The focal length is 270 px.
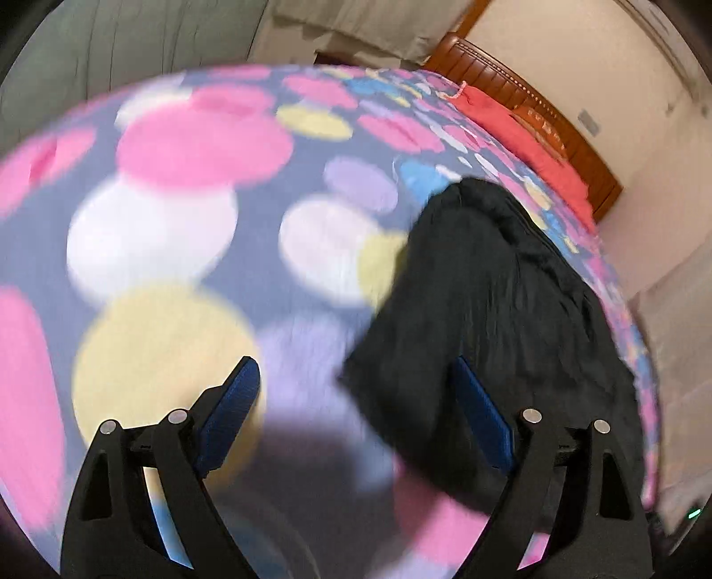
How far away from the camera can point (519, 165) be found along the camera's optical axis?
83.1 cm

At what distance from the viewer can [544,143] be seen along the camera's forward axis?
93.2cm

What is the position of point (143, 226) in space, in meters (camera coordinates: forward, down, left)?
(0.128, -0.038, 0.132)

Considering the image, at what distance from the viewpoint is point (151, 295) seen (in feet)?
0.373

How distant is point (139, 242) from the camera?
0.122 m

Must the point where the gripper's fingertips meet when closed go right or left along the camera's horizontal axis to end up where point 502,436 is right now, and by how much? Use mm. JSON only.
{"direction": "right", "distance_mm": 43}

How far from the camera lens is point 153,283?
0.117 m

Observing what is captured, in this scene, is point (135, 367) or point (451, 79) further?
point (451, 79)

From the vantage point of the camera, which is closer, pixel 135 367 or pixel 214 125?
pixel 135 367

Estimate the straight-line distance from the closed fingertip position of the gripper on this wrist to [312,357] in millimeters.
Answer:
24

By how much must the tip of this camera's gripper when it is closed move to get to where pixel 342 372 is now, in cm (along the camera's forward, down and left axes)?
(1.1, 1.0, 0.8)

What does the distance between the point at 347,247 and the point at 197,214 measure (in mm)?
106

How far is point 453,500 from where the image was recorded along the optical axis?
12.2 cm

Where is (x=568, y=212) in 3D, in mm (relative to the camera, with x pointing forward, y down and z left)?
(869, -320, -892)

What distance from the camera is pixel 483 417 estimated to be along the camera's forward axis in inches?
3.09

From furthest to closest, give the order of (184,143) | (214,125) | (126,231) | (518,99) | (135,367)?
(518,99)
(214,125)
(184,143)
(126,231)
(135,367)

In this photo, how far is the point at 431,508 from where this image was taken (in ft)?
0.381

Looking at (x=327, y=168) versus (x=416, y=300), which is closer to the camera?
(x=416, y=300)

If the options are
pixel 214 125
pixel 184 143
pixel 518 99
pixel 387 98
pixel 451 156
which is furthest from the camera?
pixel 518 99

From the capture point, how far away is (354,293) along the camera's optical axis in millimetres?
172

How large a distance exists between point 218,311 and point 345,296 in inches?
3.01

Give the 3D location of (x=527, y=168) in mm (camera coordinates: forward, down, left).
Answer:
(911, -506, -720)

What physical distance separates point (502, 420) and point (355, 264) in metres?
0.138

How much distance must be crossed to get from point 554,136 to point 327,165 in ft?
4.371

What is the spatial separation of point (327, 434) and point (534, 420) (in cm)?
9.5

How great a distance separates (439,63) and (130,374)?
71.42 inches

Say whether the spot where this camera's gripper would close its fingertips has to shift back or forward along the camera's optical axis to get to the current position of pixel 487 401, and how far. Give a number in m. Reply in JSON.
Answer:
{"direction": "back", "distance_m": 0.052}
